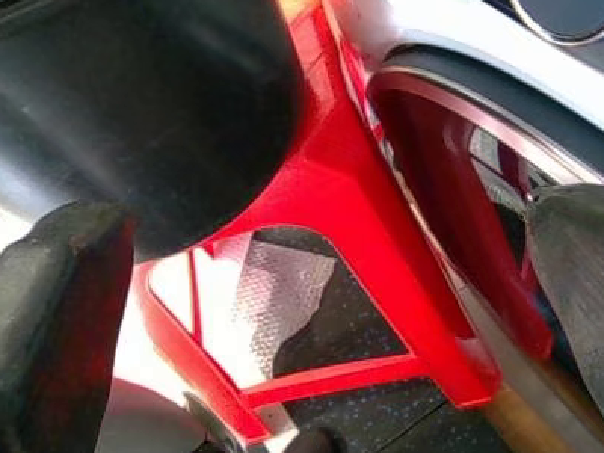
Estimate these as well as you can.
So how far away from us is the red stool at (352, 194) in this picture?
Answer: Maybe 42.9 cm.
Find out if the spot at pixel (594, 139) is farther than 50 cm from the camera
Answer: no
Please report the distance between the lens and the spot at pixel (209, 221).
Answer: Its depth is about 35.2 cm.
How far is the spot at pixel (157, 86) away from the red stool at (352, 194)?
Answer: They're about 18.7 cm apart.
